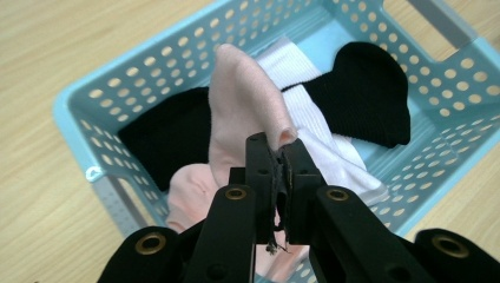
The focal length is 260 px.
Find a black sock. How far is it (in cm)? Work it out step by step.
Pixel: (165, 138)
Endpoints: (158, 104), (197, 162)
Span in pixels = √((197 - 158)² + (162 - 104)²) = 70 px
True span ≈ 6.8 cm
Distance = focal length · true span / span in pixels = 260 · 6.8 / 70 = 25.3 cm
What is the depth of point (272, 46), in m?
0.275
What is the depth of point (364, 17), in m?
0.265
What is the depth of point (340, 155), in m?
0.238
